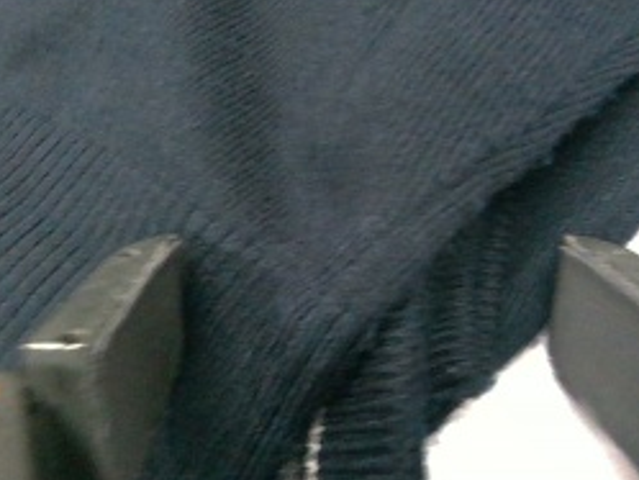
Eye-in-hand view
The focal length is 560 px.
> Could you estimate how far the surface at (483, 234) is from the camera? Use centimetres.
9 cm
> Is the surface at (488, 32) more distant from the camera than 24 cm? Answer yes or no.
no
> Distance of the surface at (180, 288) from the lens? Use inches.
4 in
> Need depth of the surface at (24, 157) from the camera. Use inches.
5 in
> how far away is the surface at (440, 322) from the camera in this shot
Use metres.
0.09 m
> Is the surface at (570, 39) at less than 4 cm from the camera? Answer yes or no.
no
